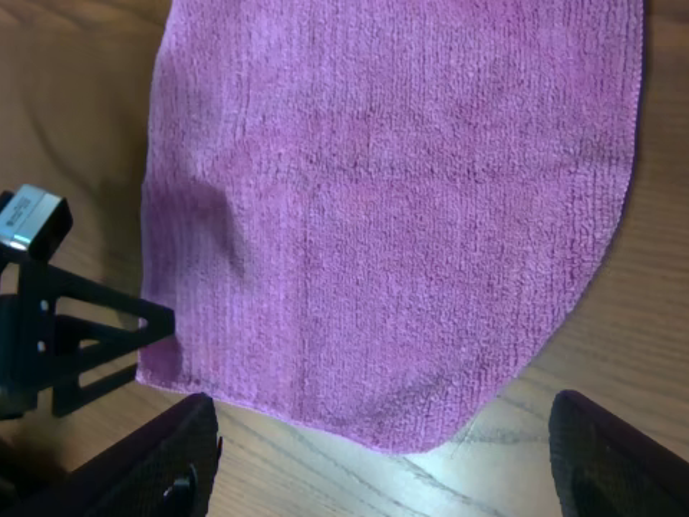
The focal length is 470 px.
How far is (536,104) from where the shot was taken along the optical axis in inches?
8.77

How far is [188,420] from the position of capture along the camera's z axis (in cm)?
8.4

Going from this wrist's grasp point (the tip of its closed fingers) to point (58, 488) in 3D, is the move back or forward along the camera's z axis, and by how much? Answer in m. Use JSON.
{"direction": "back", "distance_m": 0.033}

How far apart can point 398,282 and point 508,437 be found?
0.102 meters

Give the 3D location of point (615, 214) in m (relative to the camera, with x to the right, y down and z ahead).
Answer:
(0.128, -0.021, 0.210)

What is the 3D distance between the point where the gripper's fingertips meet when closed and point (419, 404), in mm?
181

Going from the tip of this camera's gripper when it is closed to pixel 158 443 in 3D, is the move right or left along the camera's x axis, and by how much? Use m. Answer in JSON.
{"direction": "left", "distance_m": 0.035}

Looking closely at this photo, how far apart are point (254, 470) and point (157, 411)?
3.69 inches

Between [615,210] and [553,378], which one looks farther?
[553,378]

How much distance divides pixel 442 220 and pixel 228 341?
0.168 meters

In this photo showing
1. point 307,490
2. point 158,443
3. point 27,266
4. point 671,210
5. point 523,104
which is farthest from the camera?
point 307,490

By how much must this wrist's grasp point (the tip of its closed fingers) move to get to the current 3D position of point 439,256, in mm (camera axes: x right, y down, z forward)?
(46, -36, 157)

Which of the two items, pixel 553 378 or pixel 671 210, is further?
pixel 553 378

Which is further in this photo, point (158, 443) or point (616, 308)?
point (616, 308)

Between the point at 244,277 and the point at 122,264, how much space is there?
116 millimetres

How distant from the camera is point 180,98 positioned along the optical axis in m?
0.325

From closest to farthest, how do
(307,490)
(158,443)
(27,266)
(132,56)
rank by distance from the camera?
(158,443)
(27,266)
(307,490)
(132,56)

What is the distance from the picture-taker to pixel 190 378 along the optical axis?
33.7 centimetres

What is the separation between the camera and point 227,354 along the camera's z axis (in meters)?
0.323

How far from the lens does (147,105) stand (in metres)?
0.340

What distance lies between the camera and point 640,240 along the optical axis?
0.680 feet

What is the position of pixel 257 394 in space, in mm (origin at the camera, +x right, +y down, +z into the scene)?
(-57, 90, 315)

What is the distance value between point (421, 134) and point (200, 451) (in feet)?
0.669

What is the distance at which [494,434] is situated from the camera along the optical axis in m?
0.247

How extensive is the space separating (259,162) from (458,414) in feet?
0.636

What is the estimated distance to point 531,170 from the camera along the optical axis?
22.7 cm

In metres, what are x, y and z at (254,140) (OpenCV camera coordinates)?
(-0.056, -0.075, 0.300)
